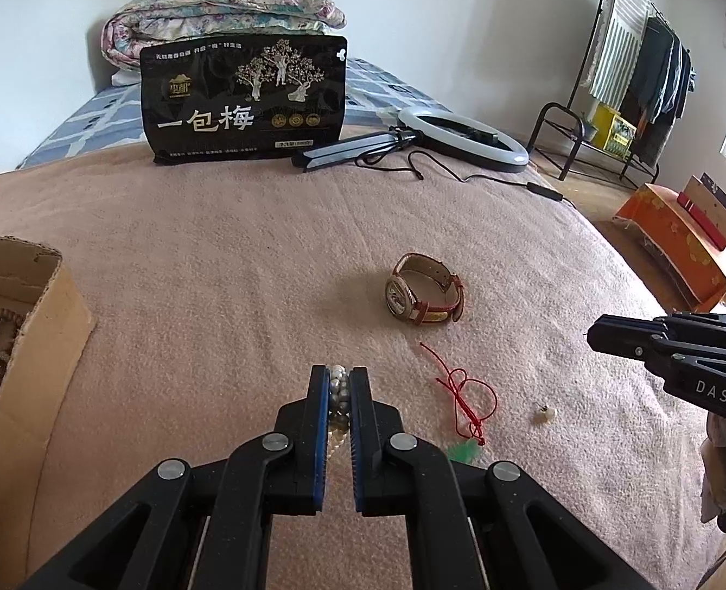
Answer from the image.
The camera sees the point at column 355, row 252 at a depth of 27.7 centimeters.
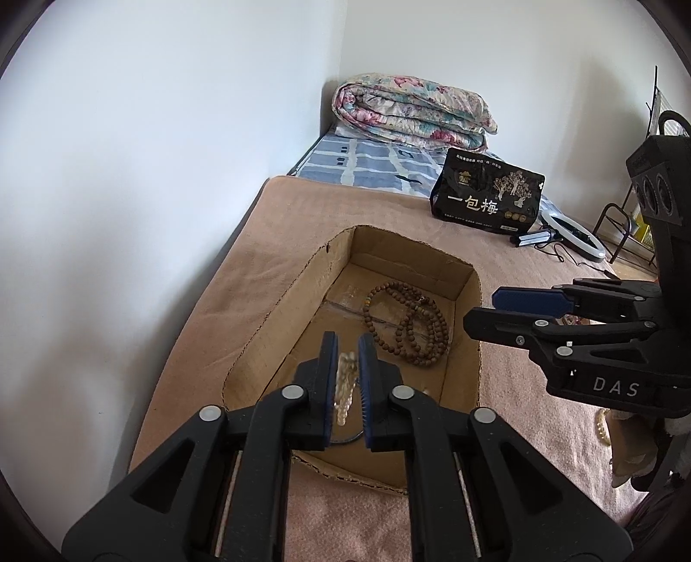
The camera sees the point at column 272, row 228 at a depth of 41.9 centimeters.
